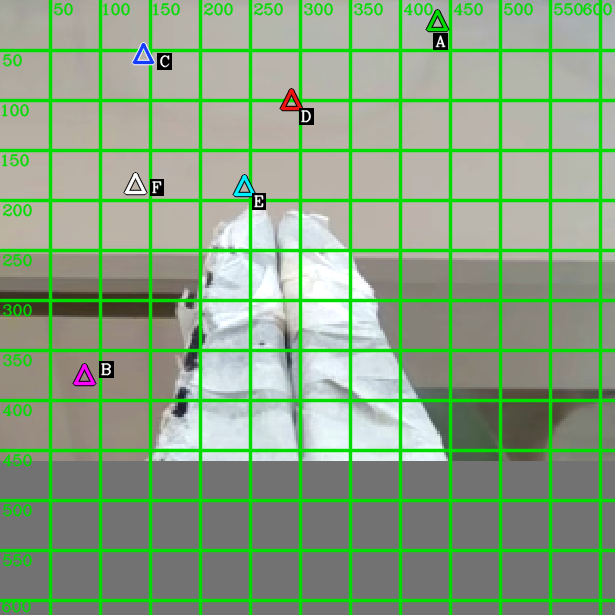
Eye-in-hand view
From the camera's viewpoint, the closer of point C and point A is point C.
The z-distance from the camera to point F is 12.8in.
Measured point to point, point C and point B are 7.3in apart.
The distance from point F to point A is 9.4in.
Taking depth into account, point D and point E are 3.0in apart.
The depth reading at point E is 13.0in.
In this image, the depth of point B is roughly 12.5in.
